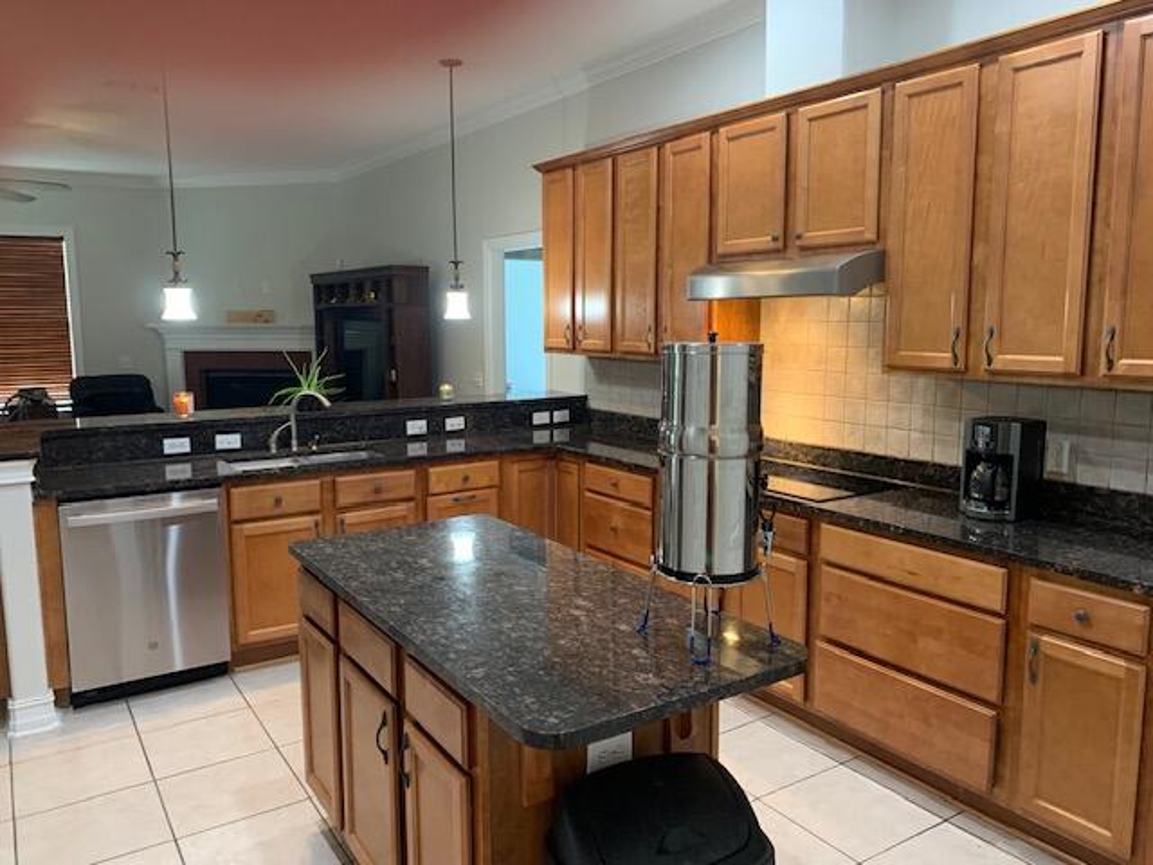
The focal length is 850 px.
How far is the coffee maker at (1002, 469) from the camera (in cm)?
282.8
